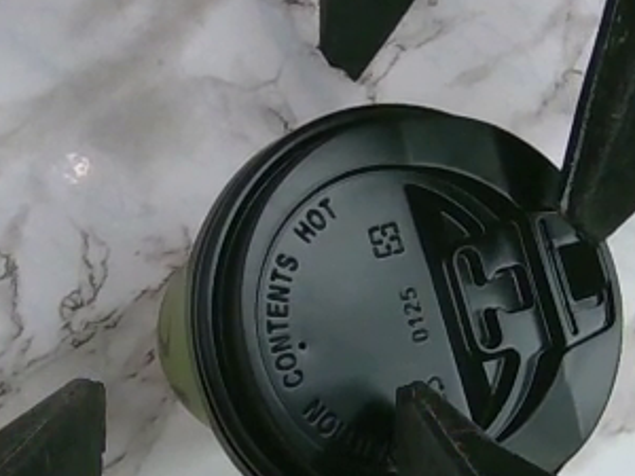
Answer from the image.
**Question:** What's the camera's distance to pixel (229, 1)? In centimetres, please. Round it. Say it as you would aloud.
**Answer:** twenty-nine centimetres

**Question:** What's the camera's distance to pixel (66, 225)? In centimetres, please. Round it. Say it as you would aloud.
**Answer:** twenty-six centimetres

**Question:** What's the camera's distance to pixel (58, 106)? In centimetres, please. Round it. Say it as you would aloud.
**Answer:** twenty-six centimetres

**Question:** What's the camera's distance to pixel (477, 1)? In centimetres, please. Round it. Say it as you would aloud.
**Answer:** thirty-three centimetres

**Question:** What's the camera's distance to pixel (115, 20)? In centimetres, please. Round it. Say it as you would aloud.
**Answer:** twenty-seven centimetres

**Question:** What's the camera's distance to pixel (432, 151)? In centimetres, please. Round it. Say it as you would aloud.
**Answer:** seventeen centimetres

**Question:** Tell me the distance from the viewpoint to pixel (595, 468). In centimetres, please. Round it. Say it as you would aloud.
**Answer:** thirty-two centimetres

